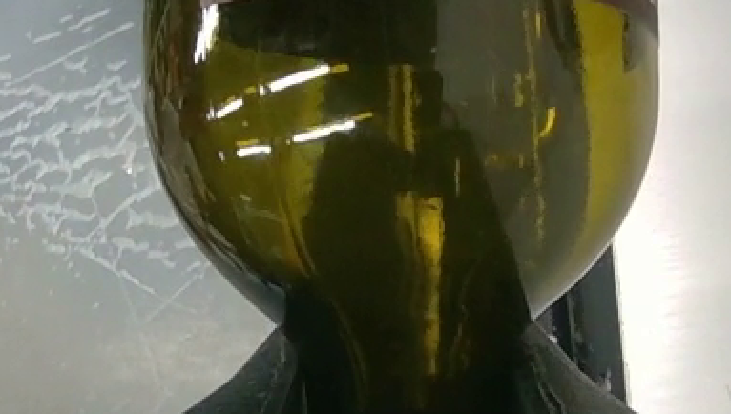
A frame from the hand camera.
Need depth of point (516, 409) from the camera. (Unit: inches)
Around 3.9 in
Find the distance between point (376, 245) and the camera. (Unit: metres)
Around 0.101 m
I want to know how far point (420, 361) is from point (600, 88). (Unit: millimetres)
Around 41 mm
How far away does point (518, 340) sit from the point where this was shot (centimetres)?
Around 11.9 cm
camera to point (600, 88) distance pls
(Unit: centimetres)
Around 10.2 cm
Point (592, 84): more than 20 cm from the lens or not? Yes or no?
No
